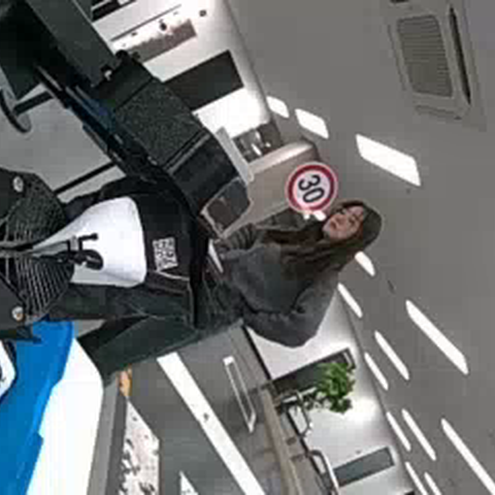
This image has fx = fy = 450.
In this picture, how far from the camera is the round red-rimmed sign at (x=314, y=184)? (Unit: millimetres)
3887 millimetres or so.
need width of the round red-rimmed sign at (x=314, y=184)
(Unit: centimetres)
About 45 centimetres, judging by the image.
